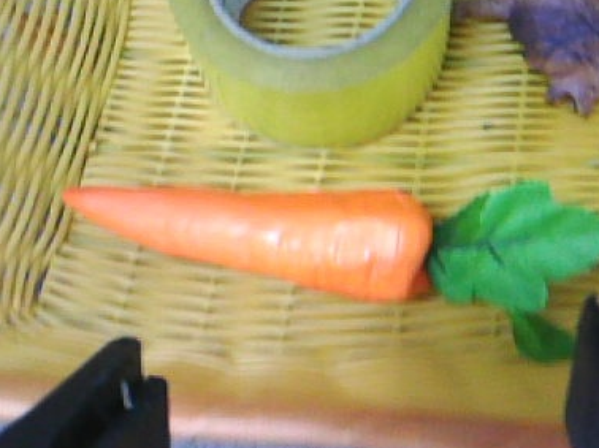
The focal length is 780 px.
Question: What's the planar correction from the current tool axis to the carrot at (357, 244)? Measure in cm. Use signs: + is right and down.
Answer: (-0.1, 4.3)

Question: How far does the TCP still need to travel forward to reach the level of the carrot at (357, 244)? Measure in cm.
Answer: 13.9

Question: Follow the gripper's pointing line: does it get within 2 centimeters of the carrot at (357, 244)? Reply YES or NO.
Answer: NO

